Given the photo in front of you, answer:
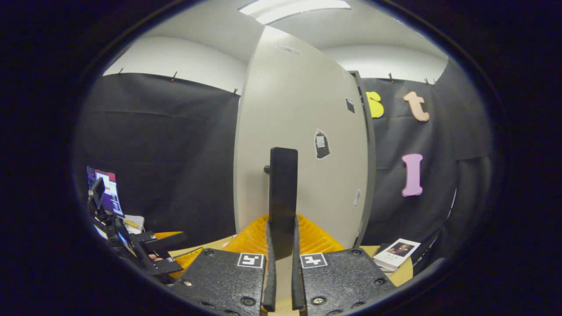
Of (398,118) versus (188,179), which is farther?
(188,179)

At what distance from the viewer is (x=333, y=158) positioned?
216mm

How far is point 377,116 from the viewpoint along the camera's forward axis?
2.171 feet

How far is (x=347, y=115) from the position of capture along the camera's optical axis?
25.8 centimetres

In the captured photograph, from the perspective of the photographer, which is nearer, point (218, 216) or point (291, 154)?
point (291, 154)

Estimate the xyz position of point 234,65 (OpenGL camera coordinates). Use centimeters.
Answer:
(-72.7, 168.5, -161.1)

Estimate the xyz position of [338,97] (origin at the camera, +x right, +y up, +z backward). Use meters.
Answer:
(0.114, 0.147, -0.244)

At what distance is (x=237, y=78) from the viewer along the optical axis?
169.8 cm

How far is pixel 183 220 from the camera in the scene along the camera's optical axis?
755mm

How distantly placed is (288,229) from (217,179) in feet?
3.22

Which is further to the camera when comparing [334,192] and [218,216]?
[218,216]

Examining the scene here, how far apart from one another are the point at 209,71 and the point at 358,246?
7.386 feet

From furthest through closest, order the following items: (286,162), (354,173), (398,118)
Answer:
(398,118) > (354,173) > (286,162)

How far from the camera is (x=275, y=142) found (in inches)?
5.88

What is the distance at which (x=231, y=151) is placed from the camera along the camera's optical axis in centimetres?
108.8

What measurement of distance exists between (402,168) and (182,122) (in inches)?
54.58

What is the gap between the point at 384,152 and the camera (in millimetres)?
629

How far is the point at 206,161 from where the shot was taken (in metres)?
0.92

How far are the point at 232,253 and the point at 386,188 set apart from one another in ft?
2.64

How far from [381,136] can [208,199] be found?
3.979 feet

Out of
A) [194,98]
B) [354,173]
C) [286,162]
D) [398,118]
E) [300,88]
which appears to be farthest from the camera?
[194,98]

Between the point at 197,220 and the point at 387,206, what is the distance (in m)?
1.23

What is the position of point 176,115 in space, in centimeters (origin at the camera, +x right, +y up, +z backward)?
(-70.7, 35.0, -71.1)
